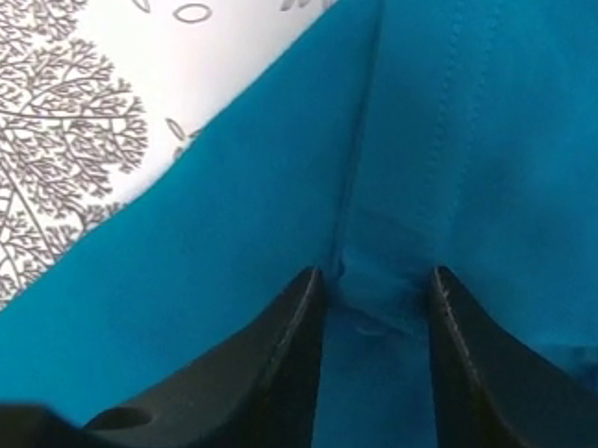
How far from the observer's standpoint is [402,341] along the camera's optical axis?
151mm

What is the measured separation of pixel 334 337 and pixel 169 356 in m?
0.036

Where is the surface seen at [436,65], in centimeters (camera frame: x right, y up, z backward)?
(2.7, 3.1, -14.1)

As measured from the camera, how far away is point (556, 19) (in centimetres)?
13.5

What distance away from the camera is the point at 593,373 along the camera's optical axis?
14.3cm

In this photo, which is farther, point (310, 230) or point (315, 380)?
point (310, 230)

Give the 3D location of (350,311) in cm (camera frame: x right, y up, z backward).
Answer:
(1.1, -1.8, -15.1)

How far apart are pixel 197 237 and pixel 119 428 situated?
0.083m

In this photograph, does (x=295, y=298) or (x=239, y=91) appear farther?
(x=239, y=91)

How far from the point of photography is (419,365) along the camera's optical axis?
0.494 ft

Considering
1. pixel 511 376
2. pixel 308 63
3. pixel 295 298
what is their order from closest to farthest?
pixel 511 376 → pixel 295 298 → pixel 308 63

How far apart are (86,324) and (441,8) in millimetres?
99

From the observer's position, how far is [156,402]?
84mm

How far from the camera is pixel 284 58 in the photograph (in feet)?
0.481

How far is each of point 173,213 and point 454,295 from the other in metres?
0.063

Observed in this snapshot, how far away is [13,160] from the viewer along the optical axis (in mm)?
165

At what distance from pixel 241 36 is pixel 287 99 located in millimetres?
18

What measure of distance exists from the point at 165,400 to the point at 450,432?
0.037 metres

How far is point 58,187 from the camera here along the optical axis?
0.538 ft

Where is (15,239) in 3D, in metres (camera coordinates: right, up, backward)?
(-0.062, -0.003, -0.167)

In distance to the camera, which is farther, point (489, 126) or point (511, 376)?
point (489, 126)

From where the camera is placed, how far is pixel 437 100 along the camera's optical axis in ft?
0.464

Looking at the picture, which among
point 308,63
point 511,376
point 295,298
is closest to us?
point 511,376
